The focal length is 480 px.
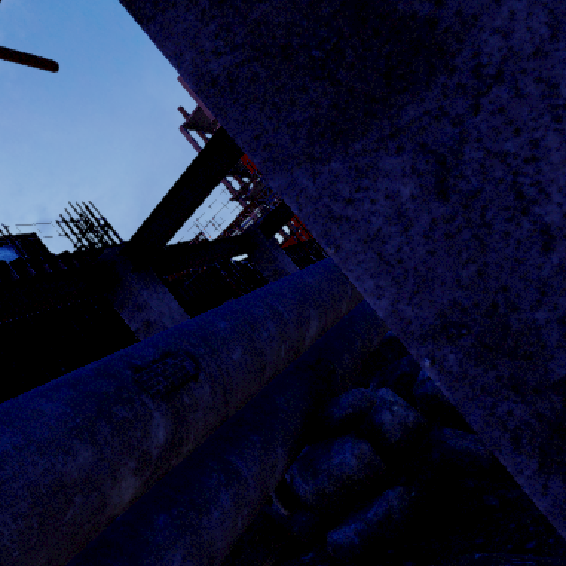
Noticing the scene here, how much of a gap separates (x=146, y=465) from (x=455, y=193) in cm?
182

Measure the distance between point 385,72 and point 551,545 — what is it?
2.82 meters

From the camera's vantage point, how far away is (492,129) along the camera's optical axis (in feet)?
2.24

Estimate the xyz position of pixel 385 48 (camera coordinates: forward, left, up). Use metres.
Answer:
(0.72, -0.15, 0.34)

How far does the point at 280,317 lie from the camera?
11.6 ft

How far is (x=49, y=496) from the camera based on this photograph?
62.6 inches

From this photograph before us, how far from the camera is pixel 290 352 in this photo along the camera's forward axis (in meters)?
3.56

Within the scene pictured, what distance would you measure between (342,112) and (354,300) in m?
4.57

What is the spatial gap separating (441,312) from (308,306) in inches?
128

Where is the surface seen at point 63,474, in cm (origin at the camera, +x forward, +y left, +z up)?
(166, 79, -69)

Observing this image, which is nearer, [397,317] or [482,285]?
[482,285]

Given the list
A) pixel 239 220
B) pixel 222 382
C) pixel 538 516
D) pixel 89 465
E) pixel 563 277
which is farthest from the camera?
pixel 239 220

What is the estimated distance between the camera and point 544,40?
64cm

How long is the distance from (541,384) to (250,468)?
9.00 feet

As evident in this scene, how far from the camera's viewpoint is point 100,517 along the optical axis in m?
1.80

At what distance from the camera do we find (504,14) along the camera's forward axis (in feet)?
2.15

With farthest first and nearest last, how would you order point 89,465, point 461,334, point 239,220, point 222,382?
point 239,220 > point 222,382 > point 89,465 > point 461,334

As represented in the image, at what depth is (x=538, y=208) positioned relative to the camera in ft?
2.22

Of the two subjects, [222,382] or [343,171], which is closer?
[343,171]

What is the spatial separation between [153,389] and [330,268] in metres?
3.13

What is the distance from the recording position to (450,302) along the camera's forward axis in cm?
74

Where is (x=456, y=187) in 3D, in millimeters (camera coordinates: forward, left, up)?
(712, -255, 137)

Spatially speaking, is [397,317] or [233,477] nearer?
[397,317]
